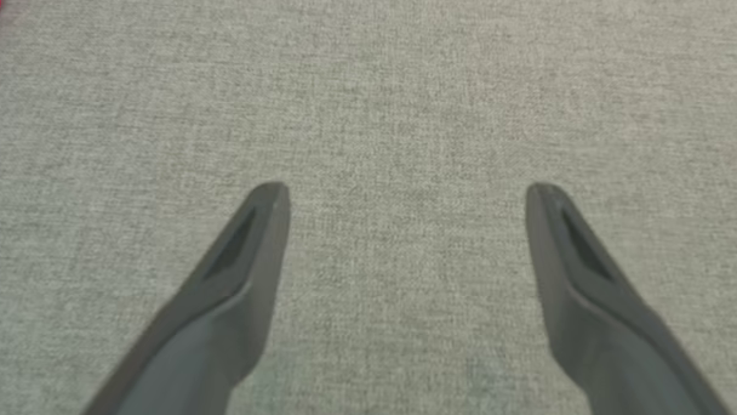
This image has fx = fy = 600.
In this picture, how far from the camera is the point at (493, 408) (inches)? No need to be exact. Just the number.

5

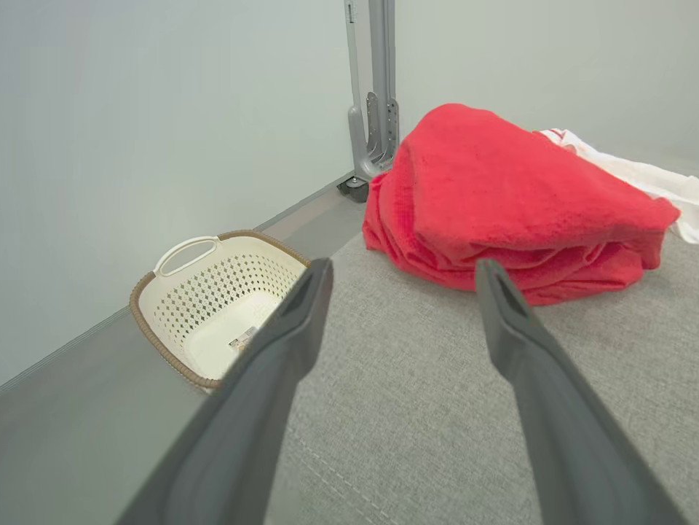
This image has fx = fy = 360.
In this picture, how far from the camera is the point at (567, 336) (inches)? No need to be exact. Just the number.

8

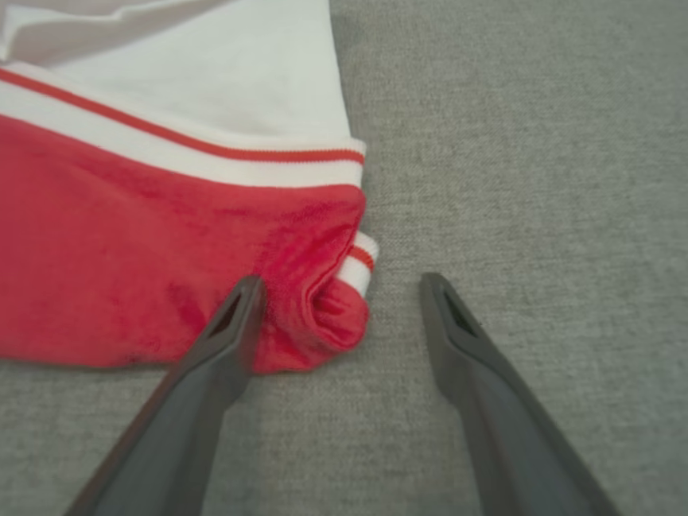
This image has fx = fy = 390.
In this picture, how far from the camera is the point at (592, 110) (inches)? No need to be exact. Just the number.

5

